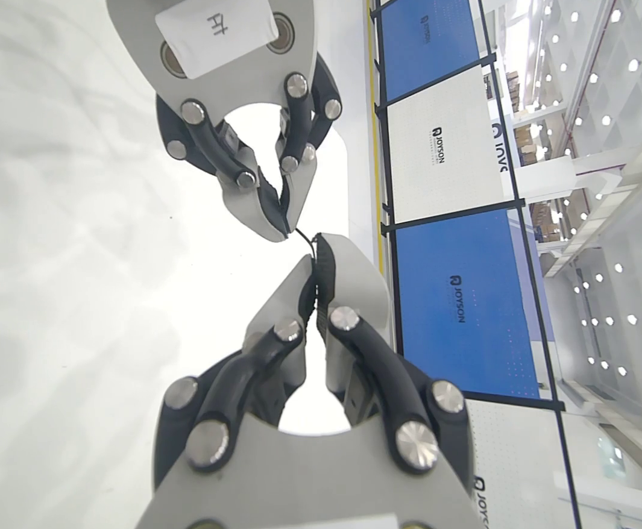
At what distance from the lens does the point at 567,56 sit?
4550 mm

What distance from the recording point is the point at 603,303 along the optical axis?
536.1 centimetres

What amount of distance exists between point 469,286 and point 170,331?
7.495 ft

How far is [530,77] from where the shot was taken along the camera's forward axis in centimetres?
511.3

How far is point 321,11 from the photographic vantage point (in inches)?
78.49

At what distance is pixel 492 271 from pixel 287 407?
2163 mm

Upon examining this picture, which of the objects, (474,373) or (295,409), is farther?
(474,373)

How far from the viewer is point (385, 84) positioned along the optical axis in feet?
9.26

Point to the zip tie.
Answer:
[304,236]

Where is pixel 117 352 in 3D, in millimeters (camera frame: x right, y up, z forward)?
(-163, -71, 218)

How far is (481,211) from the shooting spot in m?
2.15

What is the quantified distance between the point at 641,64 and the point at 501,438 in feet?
17.07

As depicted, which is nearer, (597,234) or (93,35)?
(93,35)

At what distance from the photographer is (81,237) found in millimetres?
205

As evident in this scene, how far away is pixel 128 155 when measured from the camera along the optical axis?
238mm

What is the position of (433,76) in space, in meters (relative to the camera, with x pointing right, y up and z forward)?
(1.090, 1.805, 2.538)

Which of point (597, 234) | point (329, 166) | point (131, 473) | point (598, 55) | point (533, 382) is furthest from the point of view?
point (597, 234)

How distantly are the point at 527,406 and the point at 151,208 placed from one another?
7.746ft
